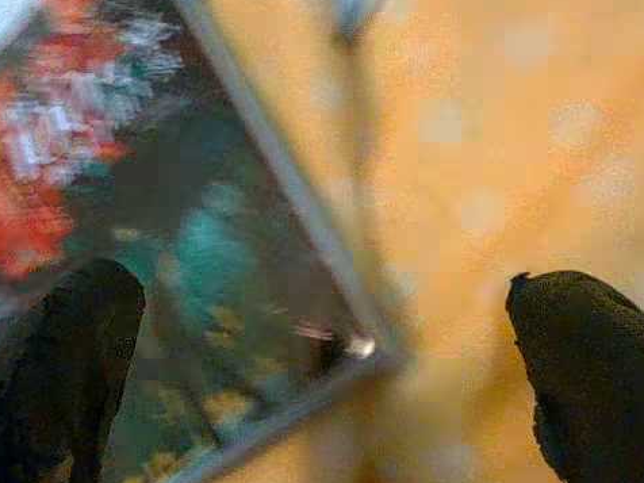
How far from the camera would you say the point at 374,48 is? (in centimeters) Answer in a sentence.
The point at 374,48 lies at roughly 14.5 centimeters from the camera.
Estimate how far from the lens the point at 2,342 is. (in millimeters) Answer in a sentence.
Seen from the camera, the point at 2,342 lies at a depth of 67 millimeters.
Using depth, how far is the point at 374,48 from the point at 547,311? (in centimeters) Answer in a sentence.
distance from the point at 374,48 to the point at 547,311 is roughly 8.7 centimeters
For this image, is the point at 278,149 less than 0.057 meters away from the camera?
nope
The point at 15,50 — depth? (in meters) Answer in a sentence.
The point at 15,50 has a depth from the camera of 0.206 meters.
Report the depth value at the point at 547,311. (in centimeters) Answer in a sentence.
In camera coordinates, the point at 547,311 has a depth of 8.8 centimeters.
